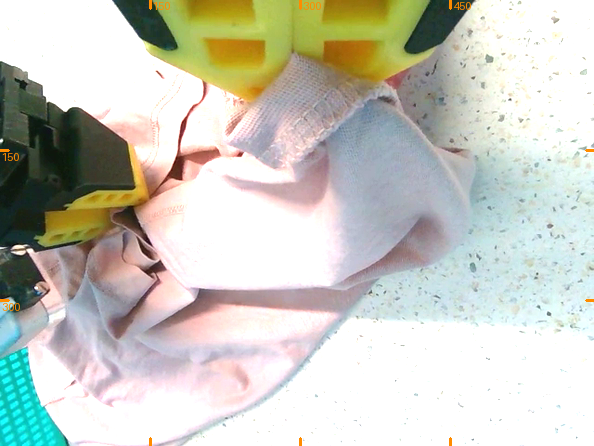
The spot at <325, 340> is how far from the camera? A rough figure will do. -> approx. 0.25 m
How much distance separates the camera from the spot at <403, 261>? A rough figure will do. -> approx. 0.19 m
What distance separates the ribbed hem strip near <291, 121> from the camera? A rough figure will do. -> approx. 0.07 m
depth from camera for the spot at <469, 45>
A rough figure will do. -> approx. 0.17 m
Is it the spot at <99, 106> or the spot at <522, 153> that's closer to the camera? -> the spot at <522, 153>
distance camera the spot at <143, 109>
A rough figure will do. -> approx. 0.26 m
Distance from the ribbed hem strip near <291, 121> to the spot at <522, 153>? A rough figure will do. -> approx. 0.15 m
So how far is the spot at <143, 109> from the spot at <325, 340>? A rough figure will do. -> approx. 0.21 m
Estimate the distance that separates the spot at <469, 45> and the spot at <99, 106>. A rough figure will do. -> approx. 0.26 m
